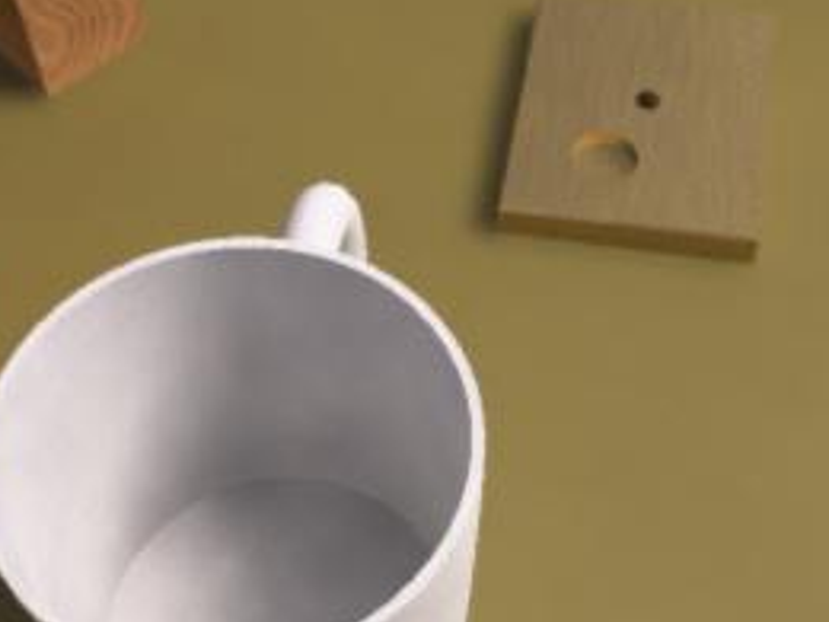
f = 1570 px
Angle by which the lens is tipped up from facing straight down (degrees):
35 deg
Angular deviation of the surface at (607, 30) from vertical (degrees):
90 deg
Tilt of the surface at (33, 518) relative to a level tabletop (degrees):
87 deg
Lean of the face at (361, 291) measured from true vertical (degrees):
3 deg
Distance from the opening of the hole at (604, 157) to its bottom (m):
0.003 metres
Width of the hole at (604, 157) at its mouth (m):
0.014 metres
